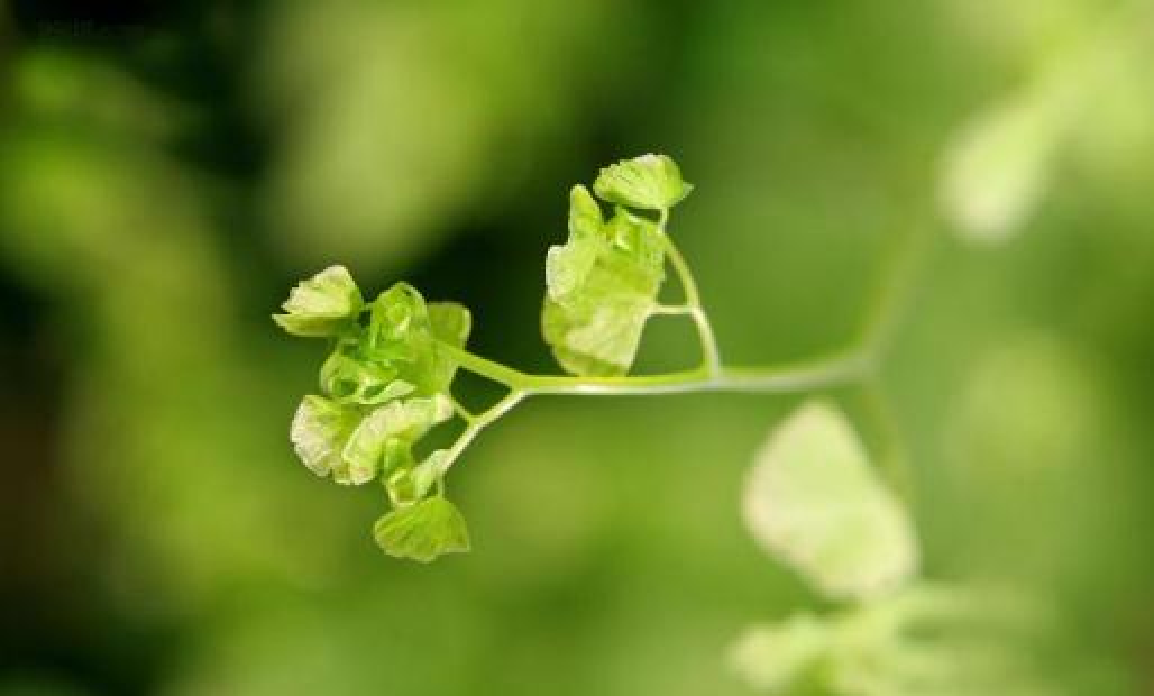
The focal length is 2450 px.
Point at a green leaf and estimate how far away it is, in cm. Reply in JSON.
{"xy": [829, 508], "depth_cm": 21.7}
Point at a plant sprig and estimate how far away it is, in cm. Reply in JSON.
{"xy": [575, 326], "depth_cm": 18.2}
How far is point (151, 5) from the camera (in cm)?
27.9
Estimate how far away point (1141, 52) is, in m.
0.27
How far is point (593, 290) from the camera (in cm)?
17.9
